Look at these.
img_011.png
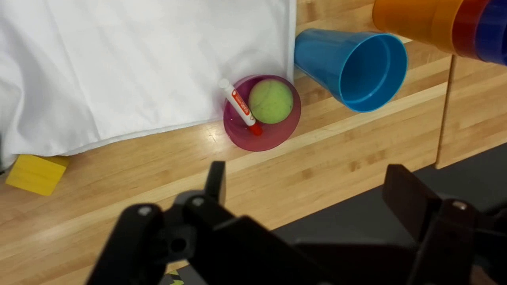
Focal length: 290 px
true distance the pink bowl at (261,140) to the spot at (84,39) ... 27 cm
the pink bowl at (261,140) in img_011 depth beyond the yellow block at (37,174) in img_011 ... 9 cm
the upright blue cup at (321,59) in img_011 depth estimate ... 36 cm
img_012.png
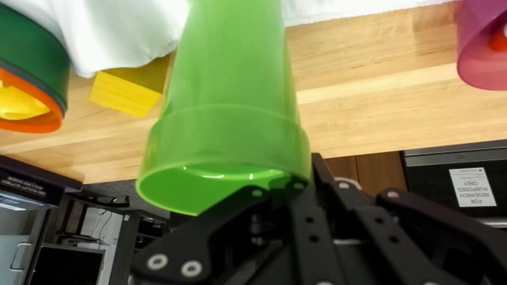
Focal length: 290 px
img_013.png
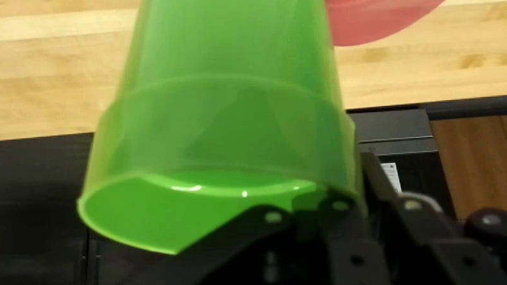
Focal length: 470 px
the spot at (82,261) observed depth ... 232 cm
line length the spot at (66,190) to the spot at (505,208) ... 229 cm
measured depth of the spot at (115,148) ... 12 cm
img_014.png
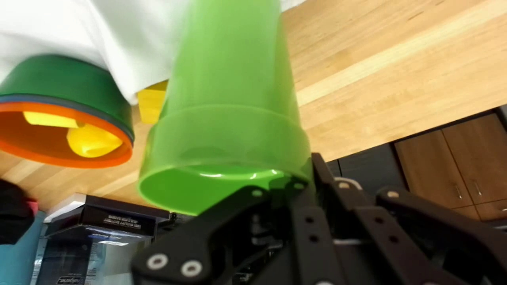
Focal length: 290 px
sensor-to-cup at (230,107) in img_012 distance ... 12 cm
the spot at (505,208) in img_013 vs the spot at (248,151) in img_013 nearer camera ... The spot at (248,151) in img_013
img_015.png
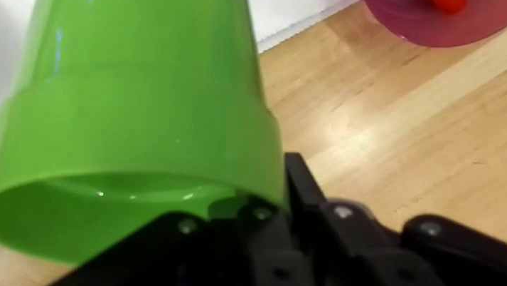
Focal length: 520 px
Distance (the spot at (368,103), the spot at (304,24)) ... 8 cm
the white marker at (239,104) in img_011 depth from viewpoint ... 39 cm
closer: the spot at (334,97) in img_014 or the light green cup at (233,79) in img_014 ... The light green cup at (233,79) in img_014
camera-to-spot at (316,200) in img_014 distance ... 13 cm
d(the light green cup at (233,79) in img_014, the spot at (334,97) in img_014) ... 24 cm
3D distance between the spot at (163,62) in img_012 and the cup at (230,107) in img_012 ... 17 cm
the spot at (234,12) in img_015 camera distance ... 15 cm
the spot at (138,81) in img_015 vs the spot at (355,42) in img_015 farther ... The spot at (355,42) in img_015
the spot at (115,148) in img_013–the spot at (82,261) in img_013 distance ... 241 cm
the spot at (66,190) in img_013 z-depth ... 262 cm
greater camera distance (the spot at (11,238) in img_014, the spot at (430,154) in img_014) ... The spot at (430,154) in img_014
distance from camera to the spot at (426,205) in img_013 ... 13 cm
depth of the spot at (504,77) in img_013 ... 48 cm
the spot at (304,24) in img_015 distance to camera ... 37 cm
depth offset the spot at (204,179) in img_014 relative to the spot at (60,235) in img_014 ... -42 cm
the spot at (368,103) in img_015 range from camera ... 40 cm
